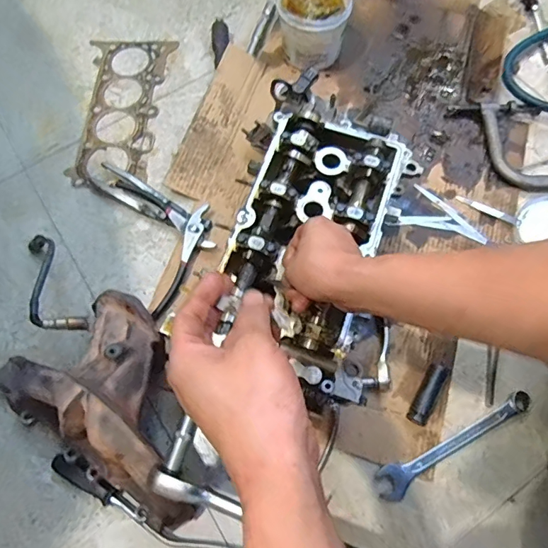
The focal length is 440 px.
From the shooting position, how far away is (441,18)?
82.9cm

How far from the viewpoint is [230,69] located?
76.9 cm

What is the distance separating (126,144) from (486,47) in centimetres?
65.2

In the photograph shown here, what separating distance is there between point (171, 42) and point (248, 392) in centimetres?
81.5

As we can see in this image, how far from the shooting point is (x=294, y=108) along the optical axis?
596 mm

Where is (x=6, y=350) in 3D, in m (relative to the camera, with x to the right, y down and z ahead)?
(-0.382, 0.109, 0.627)

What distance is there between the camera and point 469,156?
711 mm

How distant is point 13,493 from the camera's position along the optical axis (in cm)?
55.3

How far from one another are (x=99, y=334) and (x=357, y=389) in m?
0.31

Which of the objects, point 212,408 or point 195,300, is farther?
point 195,300

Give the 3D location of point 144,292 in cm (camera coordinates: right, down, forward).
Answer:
(-19.1, 2.7, 64.9)

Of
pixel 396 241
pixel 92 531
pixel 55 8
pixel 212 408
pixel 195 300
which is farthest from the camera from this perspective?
pixel 55 8

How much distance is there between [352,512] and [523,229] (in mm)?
475

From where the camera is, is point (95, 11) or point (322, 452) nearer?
point (322, 452)

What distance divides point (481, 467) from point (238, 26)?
0.84 meters

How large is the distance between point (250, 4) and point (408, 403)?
2.597 feet

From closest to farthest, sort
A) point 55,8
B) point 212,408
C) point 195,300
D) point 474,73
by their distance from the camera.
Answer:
point 212,408, point 195,300, point 474,73, point 55,8

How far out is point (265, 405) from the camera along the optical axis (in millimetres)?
218

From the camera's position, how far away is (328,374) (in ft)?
1.46

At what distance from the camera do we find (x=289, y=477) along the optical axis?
8.07 inches

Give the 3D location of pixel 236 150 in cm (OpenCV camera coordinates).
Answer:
(-6.2, -20.6, 73.1)

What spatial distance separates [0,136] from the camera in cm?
77.5

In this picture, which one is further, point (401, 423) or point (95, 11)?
point (95, 11)
